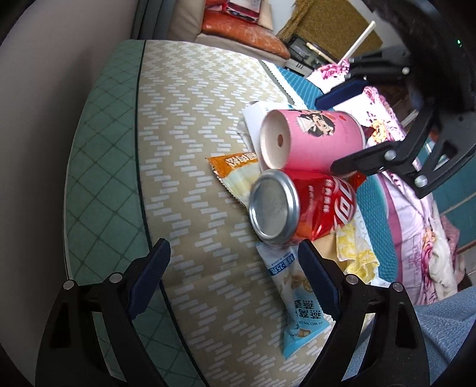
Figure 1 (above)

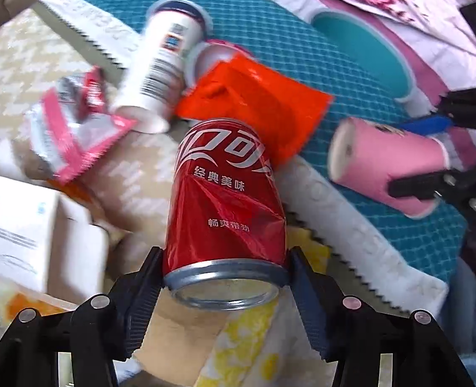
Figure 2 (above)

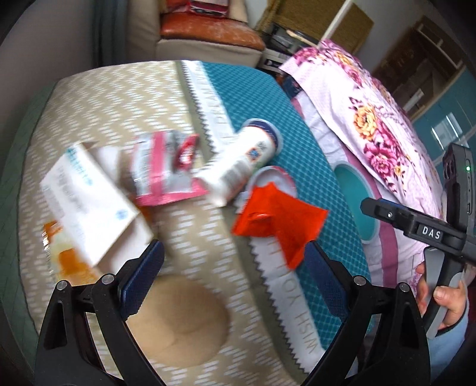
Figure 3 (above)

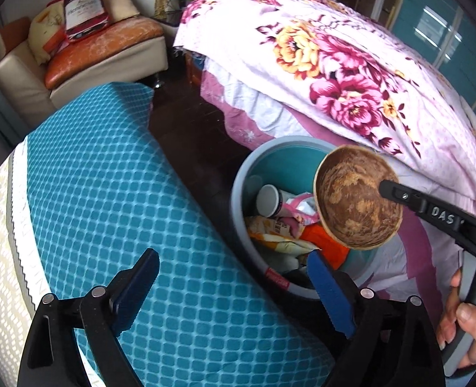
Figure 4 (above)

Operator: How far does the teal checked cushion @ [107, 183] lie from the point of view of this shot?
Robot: 173 mm
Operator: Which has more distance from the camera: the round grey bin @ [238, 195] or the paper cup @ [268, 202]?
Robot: the paper cup
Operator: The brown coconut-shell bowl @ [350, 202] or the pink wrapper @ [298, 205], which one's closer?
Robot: the brown coconut-shell bowl
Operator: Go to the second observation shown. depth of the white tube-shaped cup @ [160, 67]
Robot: 158 mm
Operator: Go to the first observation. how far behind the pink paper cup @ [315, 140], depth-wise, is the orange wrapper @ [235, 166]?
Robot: 53 mm
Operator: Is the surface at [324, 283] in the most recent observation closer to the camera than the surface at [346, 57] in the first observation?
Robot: yes
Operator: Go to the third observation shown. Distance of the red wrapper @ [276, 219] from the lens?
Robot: 175 mm
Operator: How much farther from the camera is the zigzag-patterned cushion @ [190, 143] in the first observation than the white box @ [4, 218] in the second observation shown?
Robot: 89 mm
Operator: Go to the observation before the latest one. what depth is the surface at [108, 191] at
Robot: 124 mm
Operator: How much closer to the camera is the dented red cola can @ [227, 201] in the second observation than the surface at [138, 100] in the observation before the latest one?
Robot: 132 mm
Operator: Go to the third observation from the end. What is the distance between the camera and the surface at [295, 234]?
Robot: 162 mm
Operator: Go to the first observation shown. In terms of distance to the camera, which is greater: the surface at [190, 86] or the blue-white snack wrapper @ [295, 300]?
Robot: the surface at [190, 86]
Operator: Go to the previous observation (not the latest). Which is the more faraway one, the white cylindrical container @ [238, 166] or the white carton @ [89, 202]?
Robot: the white cylindrical container
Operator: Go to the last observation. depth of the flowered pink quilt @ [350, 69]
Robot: 232 mm
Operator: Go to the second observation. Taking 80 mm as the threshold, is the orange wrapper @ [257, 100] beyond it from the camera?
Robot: yes
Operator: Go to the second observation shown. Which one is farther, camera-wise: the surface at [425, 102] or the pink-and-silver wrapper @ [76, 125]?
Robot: the surface at [425, 102]
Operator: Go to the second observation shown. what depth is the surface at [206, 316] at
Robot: 126 mm
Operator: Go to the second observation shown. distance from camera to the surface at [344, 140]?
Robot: 175 mm
